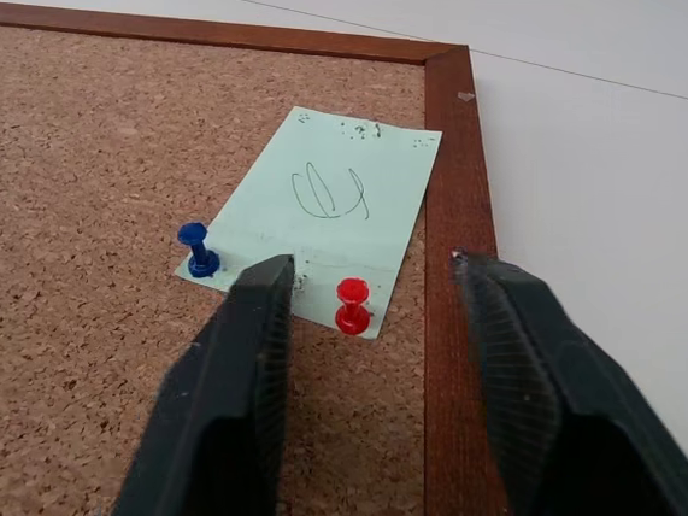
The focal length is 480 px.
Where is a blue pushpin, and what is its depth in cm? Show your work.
Position in the image: (198, 251)
Edges: (189, 223), (208, 277)
Apparent span = √((208 − 189)² + (277 − 223)²) = 57 px
Real span ≈ 1.4 cm
Depth = focal length × real span / apparent span = 480 × 1.4 / 57 = 11.8 cm
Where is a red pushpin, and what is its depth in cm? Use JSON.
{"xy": [353, 305], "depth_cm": 10.2}
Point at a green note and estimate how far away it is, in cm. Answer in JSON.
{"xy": [330, 209], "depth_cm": 13.0}
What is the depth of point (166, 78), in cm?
17.4
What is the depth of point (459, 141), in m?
0.151
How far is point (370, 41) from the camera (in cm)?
19.7
